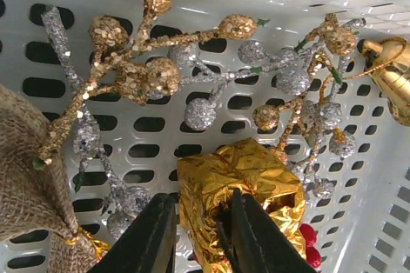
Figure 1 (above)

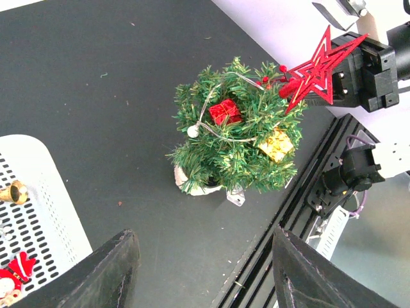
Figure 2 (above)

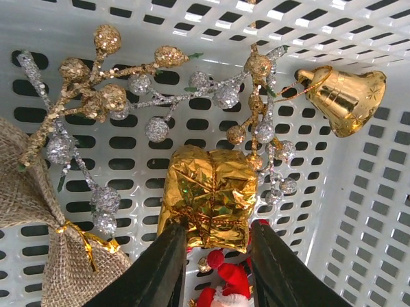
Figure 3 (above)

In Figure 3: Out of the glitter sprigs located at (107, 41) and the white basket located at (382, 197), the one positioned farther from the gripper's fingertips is the white basket.
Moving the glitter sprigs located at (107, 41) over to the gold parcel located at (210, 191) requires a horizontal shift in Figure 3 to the right.
